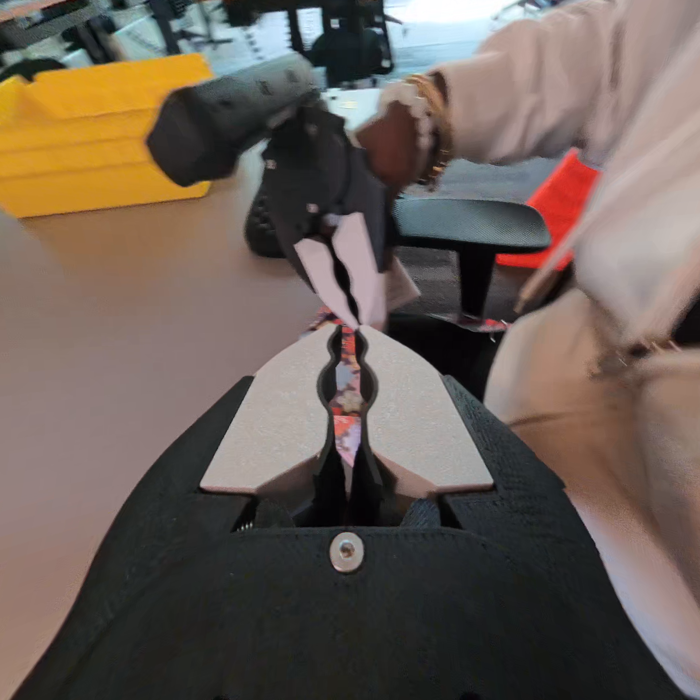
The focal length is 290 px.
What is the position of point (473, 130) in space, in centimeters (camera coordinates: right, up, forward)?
(9.5, 16.7, 22.4)

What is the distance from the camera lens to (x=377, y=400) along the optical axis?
0.086 metres

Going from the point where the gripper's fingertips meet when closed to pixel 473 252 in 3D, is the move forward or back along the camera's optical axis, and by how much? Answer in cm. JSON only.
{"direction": "forward", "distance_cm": 27.8}

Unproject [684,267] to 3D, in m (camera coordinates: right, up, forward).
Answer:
(0.139, 0.034, 0.122)

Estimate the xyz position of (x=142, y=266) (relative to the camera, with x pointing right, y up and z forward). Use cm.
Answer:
(-22.9, 9.2, 32.4)

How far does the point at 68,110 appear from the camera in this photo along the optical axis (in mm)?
456

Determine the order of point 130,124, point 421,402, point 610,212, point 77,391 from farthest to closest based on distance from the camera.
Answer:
point 130,124, point 77,391, point 610,212, point 421,402

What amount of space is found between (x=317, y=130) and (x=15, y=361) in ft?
1.058

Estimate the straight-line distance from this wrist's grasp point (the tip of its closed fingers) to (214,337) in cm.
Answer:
16.6

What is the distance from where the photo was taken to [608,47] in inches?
8.20

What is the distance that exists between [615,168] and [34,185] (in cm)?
58.6

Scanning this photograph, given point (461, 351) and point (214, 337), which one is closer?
point (214, 337)

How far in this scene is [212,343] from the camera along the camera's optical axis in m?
0.256

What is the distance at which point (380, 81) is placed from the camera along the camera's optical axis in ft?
7.309

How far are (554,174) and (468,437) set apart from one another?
126.2 centimetres

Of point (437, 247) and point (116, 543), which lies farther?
point (437, 247)

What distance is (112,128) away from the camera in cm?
31.7

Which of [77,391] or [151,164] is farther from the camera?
[151,164]

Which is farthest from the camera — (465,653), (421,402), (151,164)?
(151,164)

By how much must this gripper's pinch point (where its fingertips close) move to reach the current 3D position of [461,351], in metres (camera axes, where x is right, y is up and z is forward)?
(0.127, -0.011, 0.187)

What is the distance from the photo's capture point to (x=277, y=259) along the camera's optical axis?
12.34 inches

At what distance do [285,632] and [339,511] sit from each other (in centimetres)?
14.7

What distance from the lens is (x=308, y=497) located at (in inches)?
2.83

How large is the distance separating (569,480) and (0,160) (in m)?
0.628

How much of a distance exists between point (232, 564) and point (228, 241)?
352mm

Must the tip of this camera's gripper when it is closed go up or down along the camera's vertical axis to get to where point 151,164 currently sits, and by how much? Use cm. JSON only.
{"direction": "up", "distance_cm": 21.3}

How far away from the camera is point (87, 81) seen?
43.2cm
